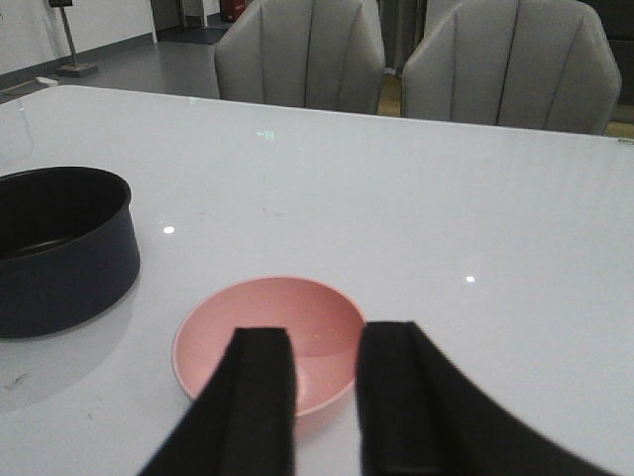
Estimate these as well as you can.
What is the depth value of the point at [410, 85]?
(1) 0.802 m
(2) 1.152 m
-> 2
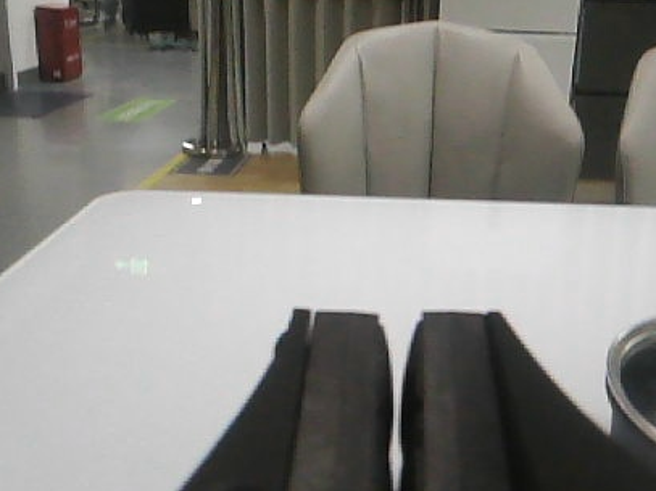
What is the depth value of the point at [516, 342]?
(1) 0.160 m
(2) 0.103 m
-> 2
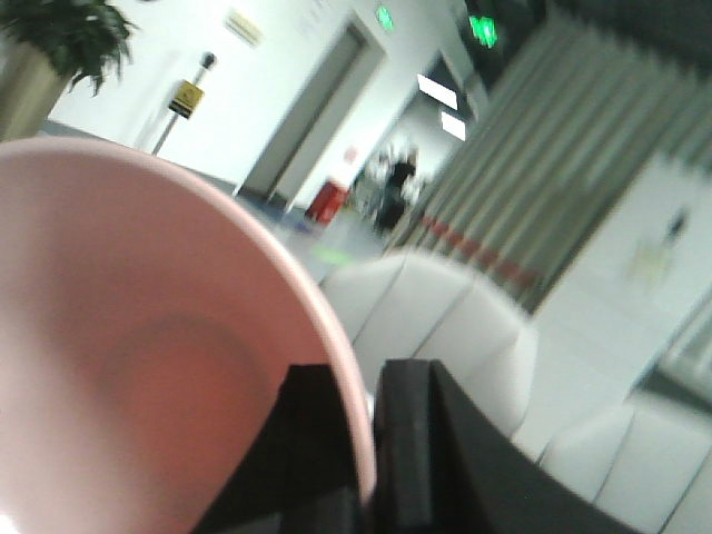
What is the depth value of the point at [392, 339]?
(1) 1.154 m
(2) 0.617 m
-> 1
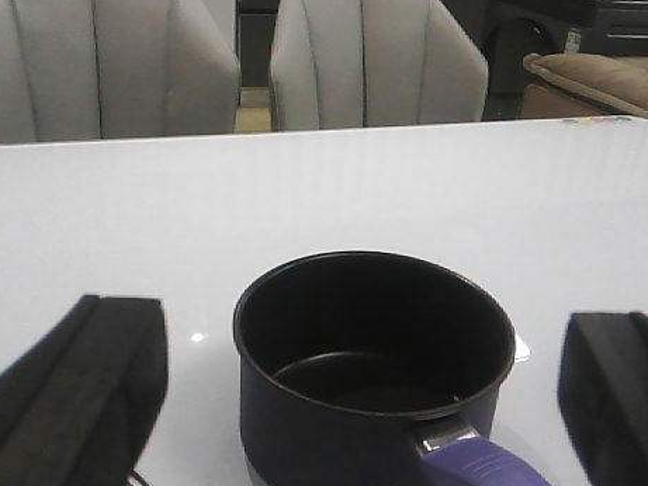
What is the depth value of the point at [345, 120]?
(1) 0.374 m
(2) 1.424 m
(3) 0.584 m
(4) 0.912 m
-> 2
